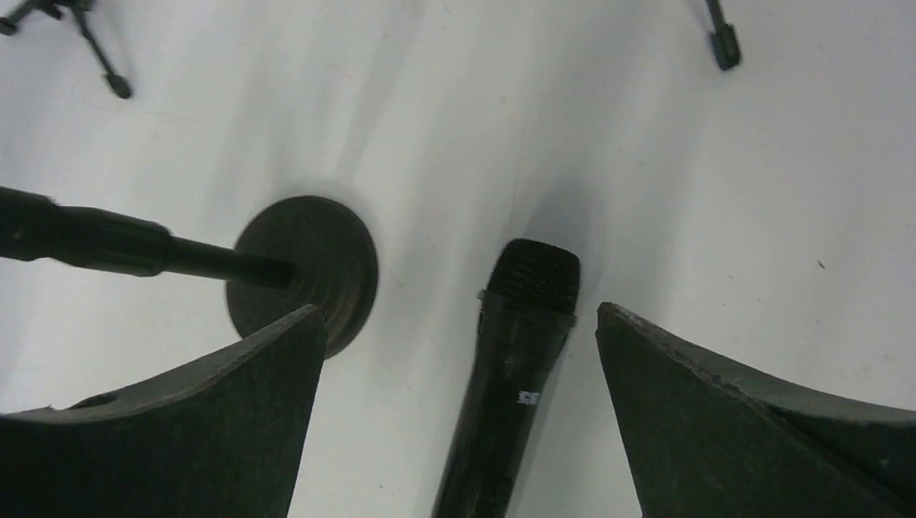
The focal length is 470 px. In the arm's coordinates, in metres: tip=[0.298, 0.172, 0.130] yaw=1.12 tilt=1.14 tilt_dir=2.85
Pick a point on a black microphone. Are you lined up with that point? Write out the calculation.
Black microphone: pixel (529, 296)
Where the gripper would land if lowered vertically: (514, 331)
Gap right in the picture ~ 0.008 m
Gap up in the picture ~ 0.016 m
Picture right, in the arm's axes = (cos(yaw), sin(yaw)) = (cos(1.12), sin(1.12)) = (0.436, 0.900)
Picture up, in the arm's axes = (-sin(yaw), cos(yaw)) = (-0.900, 0.436)
Move = gap right * picture right + gap up * picture up = 0.008 * (0.436, 0.900) + 0.016 * (-0.900, 0.436) = (-0.011, 0.014) m
Goal = tip + move = (0.298, 0.172) + (-0.011, 0.014) = (0.287, 0.186) m
Length of the move = sqrt((-0.011)**2 + 0.014**2) = 0.018 m
Lined up (within 0.02 m)? 0.018 < 0.02, so yes
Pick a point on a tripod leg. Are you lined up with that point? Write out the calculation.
Tripod leg: pixel (116, 80)
Where the gripper would land if lowered vertically: (514, 331)
Gap right in the picture ~ -0.340 m
Gap up in the picture ~ 0.218 m
Picture right, in the arm's axes = (cos(yaw), sin(yaw)) = (cos(1.12), sin(1.12)) = (0.436, 0.900)
Picture up, in the arm's axes = (-sin(yaw), cos(yaw)) = (-0.900, 0.436)
Move = gap right * picture right + gap up * picture up = -0.340 * (0.436, 0.900) + 0.218 * (-0.900, 0.436) = (-0.344, -0.211) m
Goal = tip + move = (0.298, 0.172) + (-0.344, -0.211) = (-0.046, -0.039) m
Length of the move = sqrt((-0.344)**2 + (-0.211)**2) = 0.404 m
Lined up (within 0.02 m)? 0.404 >= 0.02, so no
